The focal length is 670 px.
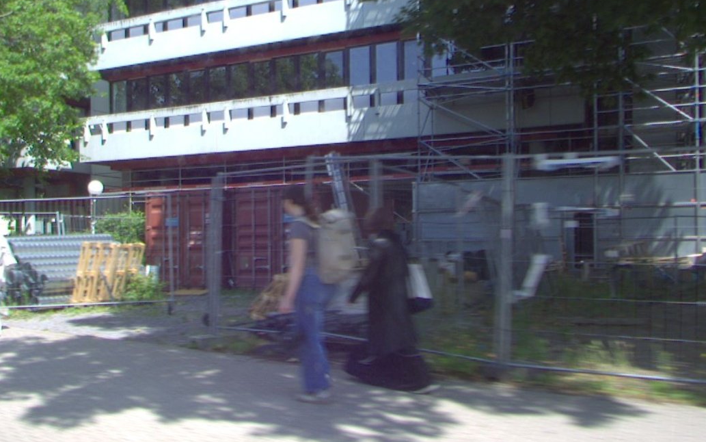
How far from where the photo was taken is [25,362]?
698 centimetres

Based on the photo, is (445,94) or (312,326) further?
(445,94)

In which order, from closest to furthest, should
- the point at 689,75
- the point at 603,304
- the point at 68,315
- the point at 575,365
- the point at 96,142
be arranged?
the point at 575,365
the point at 68,315
the point at 603,304
the point at 689,75
the point at 96,142

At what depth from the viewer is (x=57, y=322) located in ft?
33.6

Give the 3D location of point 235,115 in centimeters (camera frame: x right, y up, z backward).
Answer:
(-568, 488, -3181)

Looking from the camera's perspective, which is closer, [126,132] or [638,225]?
[638,225]

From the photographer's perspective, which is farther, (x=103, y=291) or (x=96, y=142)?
(x=96, y=142)

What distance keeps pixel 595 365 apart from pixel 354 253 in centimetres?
322

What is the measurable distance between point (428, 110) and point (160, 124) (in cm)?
1395

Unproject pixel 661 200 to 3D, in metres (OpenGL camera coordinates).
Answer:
(9.49, 0.61, -22.50)

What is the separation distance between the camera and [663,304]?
12.6 meters

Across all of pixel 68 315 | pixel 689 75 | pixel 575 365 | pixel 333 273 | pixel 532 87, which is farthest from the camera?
pixel 532 87

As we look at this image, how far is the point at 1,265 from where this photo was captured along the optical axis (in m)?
8.86

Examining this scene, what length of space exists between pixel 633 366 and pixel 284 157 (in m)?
24.8

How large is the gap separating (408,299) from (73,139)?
30.4 m

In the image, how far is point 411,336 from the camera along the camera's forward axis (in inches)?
225

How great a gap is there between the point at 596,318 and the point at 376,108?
1817 cm

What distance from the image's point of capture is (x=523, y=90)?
85.5 ft

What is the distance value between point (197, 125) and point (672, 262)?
2116cm

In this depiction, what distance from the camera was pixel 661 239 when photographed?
22452 millimetres

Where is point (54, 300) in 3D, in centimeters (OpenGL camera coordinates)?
(-540, -137, -1151)

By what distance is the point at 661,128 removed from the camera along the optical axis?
76.5ft

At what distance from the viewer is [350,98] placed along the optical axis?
28.6 metres
